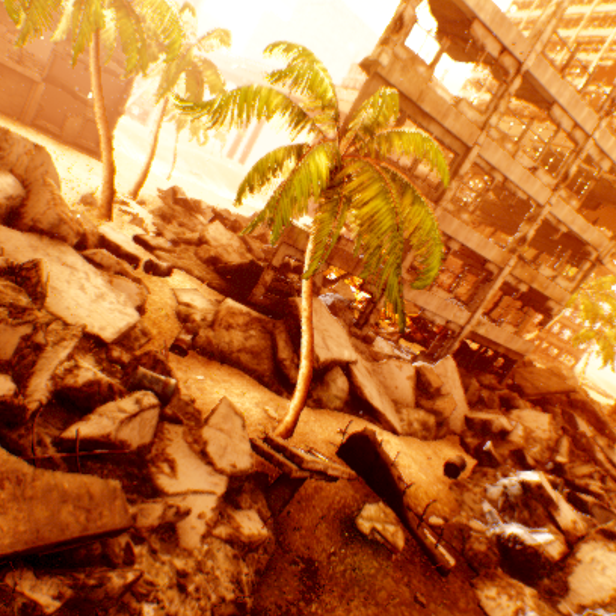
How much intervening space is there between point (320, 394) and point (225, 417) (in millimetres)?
5333

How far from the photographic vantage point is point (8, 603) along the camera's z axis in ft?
17.0

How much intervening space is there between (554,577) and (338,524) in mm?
5842

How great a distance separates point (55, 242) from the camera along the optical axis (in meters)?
12.5

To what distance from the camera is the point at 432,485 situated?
13772 millimetres

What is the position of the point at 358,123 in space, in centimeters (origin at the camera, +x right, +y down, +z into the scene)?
(106, -389, 1004)

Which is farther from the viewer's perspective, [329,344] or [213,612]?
[329,344]

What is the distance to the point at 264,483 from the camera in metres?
9.99

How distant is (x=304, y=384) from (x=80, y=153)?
28204 mm

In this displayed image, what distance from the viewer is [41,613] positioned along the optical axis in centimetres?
553

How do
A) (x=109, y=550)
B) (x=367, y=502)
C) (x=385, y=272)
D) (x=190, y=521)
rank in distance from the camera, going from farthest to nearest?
(x=367, y=502) > (x=385, y=272) > (x=190, y=521) > (x=109, y=550)

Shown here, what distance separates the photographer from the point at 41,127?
1238 inches

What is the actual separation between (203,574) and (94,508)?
2.34 meters

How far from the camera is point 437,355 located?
21705 mm

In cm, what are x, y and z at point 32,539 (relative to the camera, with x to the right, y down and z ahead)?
(-306, 257, 548)

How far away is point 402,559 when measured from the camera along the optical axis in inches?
408

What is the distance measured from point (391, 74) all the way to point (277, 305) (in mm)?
8429

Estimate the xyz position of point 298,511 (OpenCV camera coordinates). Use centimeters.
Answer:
(-20, 429, 1032)

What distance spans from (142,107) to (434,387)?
72.7 m

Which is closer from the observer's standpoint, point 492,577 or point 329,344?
point 492,577

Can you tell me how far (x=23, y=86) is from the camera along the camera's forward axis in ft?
99.0

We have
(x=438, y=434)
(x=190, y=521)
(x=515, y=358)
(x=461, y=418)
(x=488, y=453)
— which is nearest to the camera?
(x=190, y=521)

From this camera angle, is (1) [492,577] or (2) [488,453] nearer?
(1) [492,577]
